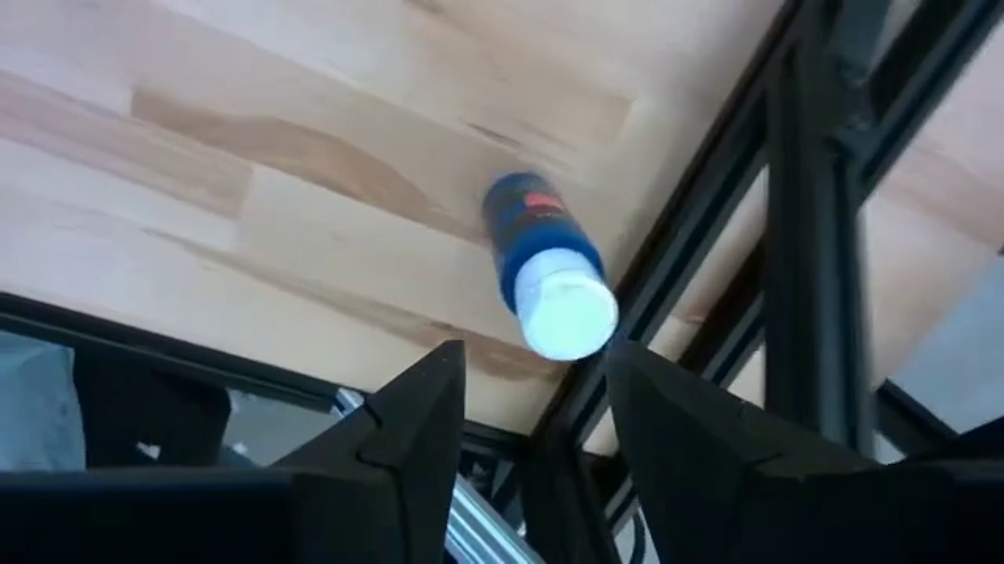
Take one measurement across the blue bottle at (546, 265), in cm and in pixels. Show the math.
Actual span ≈ 3.3 cm
Edges: (499, 289), (591, 243)
Span in the image = √((591 − 499)² + (289 − 243)²) = 103 px
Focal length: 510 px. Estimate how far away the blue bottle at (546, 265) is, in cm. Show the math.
Depth = focal length × actual span / span in the image = 510 × 3.3 / 103 = 16.3 cm
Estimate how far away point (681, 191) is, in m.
0.236
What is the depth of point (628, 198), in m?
0.237
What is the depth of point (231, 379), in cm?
25.2
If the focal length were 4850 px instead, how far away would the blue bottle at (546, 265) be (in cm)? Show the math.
Depth = focal length × actual span / span in the image = 4850 × 3.3 / 103 = 155.4 cm
